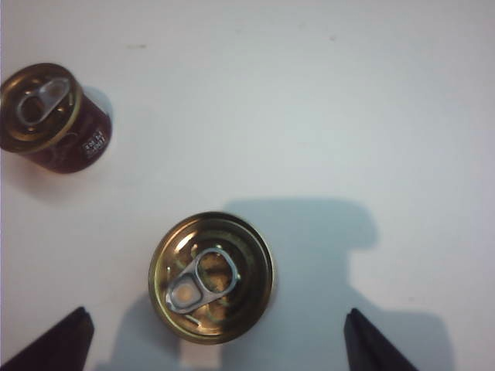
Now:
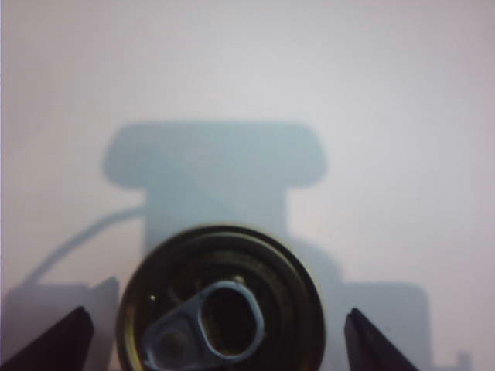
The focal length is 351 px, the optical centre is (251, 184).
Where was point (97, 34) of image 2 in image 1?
[196, 105]
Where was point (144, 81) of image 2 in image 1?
[225, 131]
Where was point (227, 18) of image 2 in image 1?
[278, 88]
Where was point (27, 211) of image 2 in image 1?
[153, 216]
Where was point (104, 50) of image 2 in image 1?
[201, 114]
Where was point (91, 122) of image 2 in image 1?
[193, 159]
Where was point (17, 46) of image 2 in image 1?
[148, 116]
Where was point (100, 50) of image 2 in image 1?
[198, 114]
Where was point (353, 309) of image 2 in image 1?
on the gripper
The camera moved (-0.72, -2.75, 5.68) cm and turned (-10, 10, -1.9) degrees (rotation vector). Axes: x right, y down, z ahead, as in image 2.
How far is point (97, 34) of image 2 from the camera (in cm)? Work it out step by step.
Same point in image 1: (196, 105)
Lens distortion: small
With the camera's turn undone = (196, 105) rotated by (10, -10, 1.9) degrees = (129, 29)
Shift in x = 129 - 97 = 32 px
Pixels from centre = 129 - 251 = -122 px
Depth = (focal length * move right - pixels from centre * move ahead) / shift = (351 * (-0.72) - (-122) * 5.68) / 32 = (-252.72 - (-692.96)) / 32 = 440.24 / 32 = 13.8 cm
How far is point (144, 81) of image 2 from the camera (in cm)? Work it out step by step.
Same point in image 1: (225, 131)
Lens distortion: small
With the camera's turn undone = (225, 131) rotated by (10, -10, 1.9) degrees = (162, 61)
Shift in y = 61 - 81 = -20 px
Pixels from centre = 61 - 184 = -123 px
Depth = (focal length * move down - pixels from centre * move ahead) / shift = (351 * (-2.75) - (-123) * 5.68) / (-20) = (-965.25 - (-698.64)) / (-20) = -266.61 / (-20) = 13.3 cm
